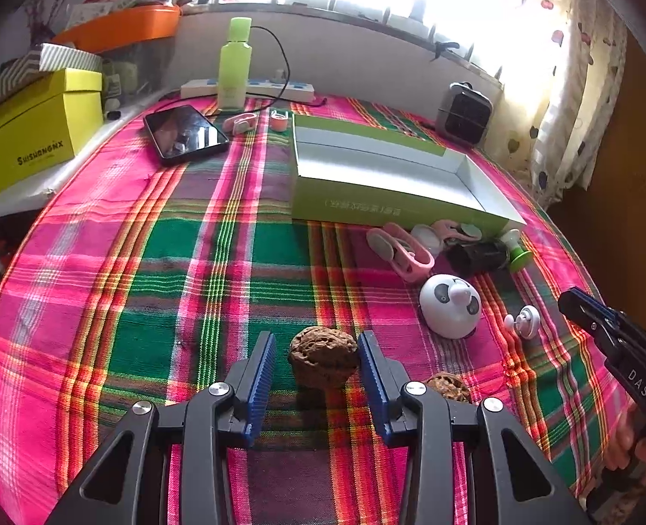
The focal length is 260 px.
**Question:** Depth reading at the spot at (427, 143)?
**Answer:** 29.4 centimetres

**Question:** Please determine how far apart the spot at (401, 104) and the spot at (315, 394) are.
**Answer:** 74.1 centimetres

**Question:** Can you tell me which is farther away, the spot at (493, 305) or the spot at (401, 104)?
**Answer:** The spot at (401, 104)

